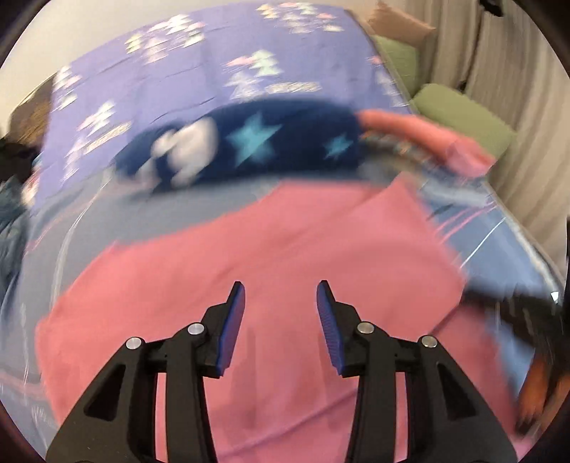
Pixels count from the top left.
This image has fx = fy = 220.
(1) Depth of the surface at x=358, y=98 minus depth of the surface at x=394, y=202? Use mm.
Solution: 415
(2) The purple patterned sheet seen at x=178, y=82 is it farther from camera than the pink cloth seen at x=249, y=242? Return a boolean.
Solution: True
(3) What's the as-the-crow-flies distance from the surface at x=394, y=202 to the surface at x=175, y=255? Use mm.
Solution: 233
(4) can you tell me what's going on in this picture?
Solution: a robot gripper is over a piece of pink fabric spread on a patterned sheet, with a dark blue star-print item and some green cushions further back.
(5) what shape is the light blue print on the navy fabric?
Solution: it's shaped like a star.
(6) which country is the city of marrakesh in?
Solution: marrakesh is in morocco.
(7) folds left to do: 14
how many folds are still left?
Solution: 14 folds
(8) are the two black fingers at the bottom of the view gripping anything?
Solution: no, they look open with nothing pinched between them.
